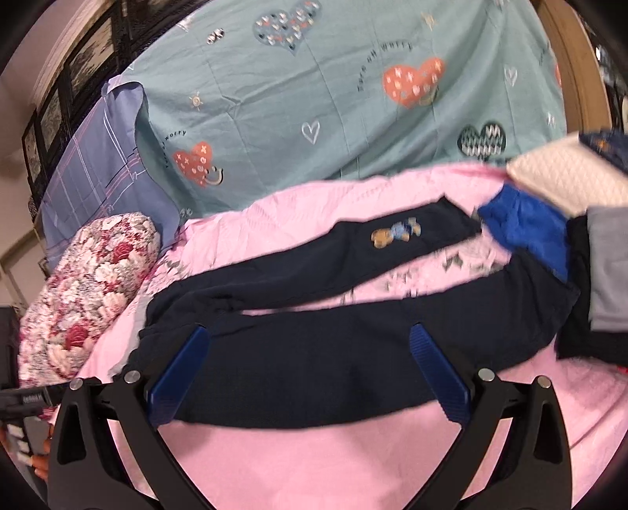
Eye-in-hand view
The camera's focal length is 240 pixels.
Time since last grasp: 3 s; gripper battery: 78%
<question>What's the camera depth reading for the pants @ (314, 373) in mm?</question>
<answer>231 mm</answer>
<question>Give me the range from the camera to the point at (146, 81). Use mm.</question>
<answer>441 mm</answer>
<question>The point at (477, 296): how much farther than the blanket @ (314, 463) in mm?</question>
<answer>79 mm</answer>
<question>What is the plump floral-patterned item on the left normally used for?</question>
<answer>Resting or supporting the head</answer>
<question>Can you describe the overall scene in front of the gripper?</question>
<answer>A dark garment with a small cartoon-like decoration lies spread out on pink bedding. Behind it hangs a teal cloth printed with hearts, with a floral cushion on the left and more clothes piled on the right. The gripper's two black fingers with blue pads reach in from the bottom.</answer>
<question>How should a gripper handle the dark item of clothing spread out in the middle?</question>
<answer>Grip the fabric gently by its edges and lift it slowly so it doesn't snag or bunch up.</answer>
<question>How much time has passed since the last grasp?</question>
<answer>It has been 3 seconds since the last grasp.</answer>
